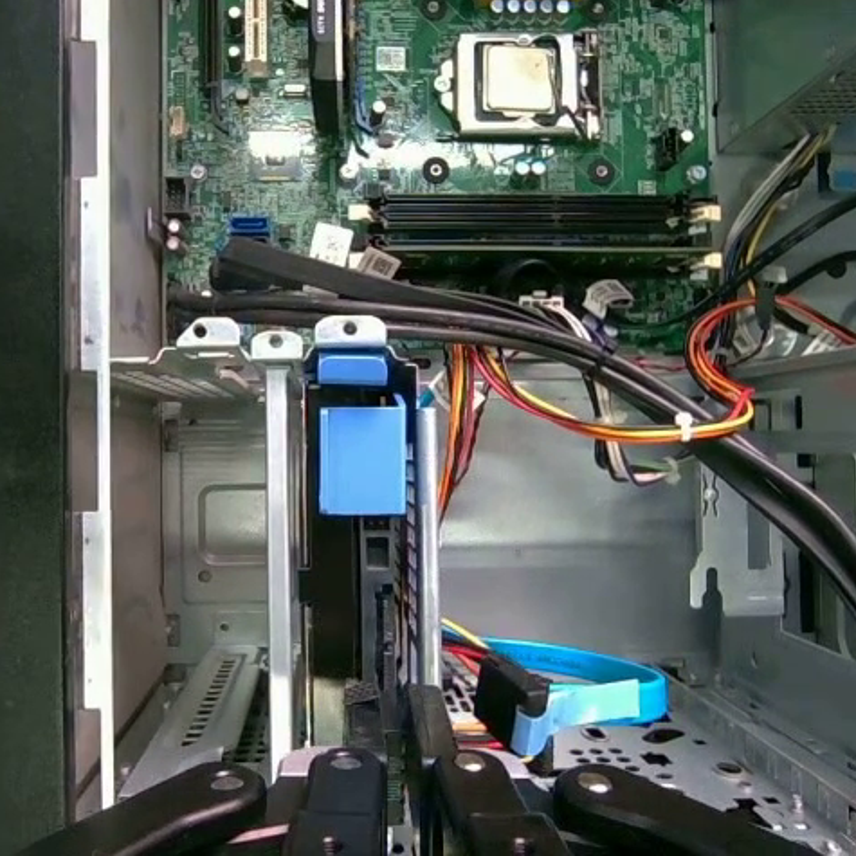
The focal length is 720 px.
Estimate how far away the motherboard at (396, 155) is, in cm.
32.4
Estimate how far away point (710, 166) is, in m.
0.33
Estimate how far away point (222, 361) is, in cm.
19.0
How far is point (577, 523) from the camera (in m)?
0.33
